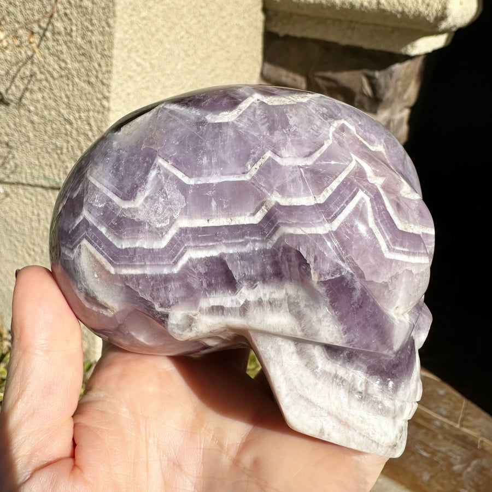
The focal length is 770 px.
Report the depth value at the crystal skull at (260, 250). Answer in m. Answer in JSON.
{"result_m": 0.239}

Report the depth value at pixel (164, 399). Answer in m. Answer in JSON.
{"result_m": 0.283}

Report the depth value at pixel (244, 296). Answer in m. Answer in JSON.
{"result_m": 0.243}

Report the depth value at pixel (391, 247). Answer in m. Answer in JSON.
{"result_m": 0.242}

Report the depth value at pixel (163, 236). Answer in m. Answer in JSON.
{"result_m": 0.242}

